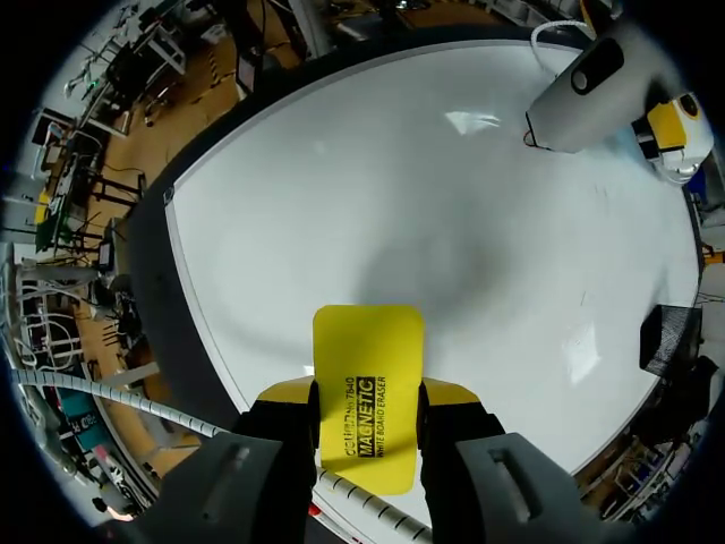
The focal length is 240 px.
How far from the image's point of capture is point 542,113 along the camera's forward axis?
0.515ft

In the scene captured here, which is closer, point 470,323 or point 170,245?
point 470,323

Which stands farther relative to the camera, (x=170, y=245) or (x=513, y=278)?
(x=170, y=245)

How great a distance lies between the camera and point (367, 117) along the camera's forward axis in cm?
17.8

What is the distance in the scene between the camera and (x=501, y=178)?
0.166 meters

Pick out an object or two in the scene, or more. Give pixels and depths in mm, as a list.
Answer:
- yellow eraser (369,380): 92 mm

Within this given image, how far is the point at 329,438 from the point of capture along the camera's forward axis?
0.294 feet

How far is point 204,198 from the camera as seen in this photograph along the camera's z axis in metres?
0.194

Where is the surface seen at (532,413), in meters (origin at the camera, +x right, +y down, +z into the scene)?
(0.157, 0.129, 0.160)

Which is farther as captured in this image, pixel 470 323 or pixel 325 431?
pixel 470 323

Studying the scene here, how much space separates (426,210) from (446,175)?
3.6 centimetres

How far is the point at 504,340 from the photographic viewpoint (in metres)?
0.165

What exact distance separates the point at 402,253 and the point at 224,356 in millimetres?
188

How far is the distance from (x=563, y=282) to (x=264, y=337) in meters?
0.266

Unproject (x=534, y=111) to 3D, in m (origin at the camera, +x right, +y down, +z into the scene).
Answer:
(0.174, -0.174, 0.159)

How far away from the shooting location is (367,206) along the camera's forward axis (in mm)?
177

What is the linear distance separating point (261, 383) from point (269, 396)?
0.130 meters

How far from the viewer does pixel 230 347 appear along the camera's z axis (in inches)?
7.46
